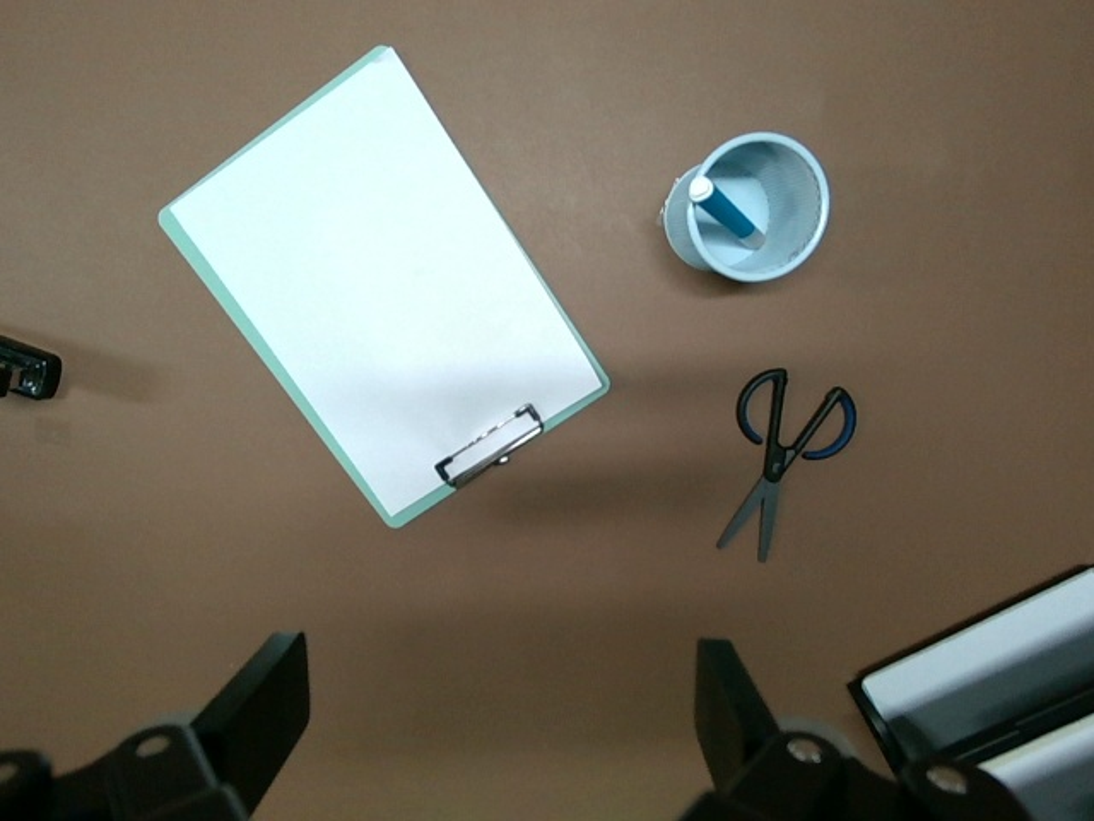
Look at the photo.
If crop_x is updated from the white notepad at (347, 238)'s center x to the scissors's center x, does the crop move toward the right or left?
(A) left
(B) right
=> B
After a horizontal mirror of the image, is the scissors found to the right or left of the white notepad?
(A) left
(B) right
=> A
